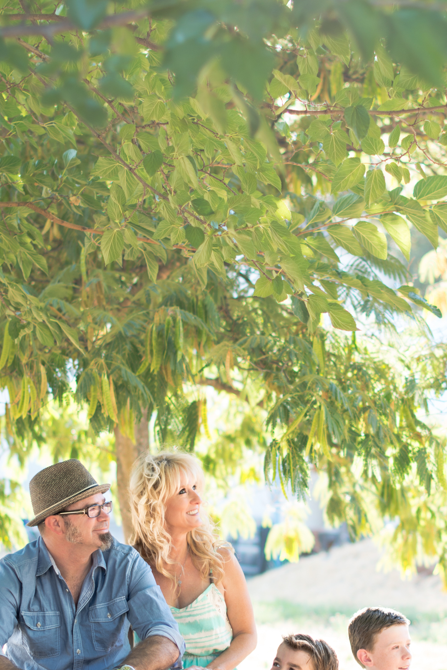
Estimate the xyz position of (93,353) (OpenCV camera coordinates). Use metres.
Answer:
(-0.53, 0.08, 5.59)

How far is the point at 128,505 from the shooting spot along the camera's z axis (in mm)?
6615

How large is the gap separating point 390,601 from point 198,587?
14.4 m

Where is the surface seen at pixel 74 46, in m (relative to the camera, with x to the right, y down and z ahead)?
(-0.27, -0.52, 2.54)

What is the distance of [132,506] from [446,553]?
2400 millimetres

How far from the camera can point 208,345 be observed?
5736 mm

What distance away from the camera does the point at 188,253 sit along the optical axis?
495cm

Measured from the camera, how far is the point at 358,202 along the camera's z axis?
3.58 metres

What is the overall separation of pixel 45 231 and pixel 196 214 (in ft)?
5.32

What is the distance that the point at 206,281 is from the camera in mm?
5631

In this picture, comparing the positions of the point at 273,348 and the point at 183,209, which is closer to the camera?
the point at 183,209

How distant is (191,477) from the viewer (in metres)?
4.84

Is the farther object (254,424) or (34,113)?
(254,424)

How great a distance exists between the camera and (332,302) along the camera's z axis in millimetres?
3703

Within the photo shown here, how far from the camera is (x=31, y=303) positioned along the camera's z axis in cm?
460

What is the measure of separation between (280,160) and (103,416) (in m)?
3.56

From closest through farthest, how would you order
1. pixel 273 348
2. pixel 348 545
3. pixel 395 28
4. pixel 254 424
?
pixel 395 28, pixel 273 348, pixel 254 424, pixel 348 545

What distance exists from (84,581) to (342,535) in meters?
23.1

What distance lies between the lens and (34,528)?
494 centimetres

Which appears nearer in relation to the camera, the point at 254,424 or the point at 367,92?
the point at 367,92

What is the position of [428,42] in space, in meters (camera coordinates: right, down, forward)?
(0.27, -0.38, 1.80)

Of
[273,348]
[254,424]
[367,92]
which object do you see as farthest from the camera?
[254,424]

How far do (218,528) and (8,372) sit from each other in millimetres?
3113
